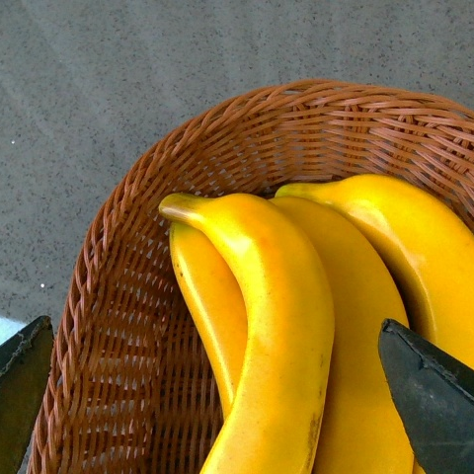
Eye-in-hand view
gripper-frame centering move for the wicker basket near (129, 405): left by 3.7cm, down by 11.3cm
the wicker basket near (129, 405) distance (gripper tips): 13.5cm
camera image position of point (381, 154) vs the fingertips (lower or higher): higher
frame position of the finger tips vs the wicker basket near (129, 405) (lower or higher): higher
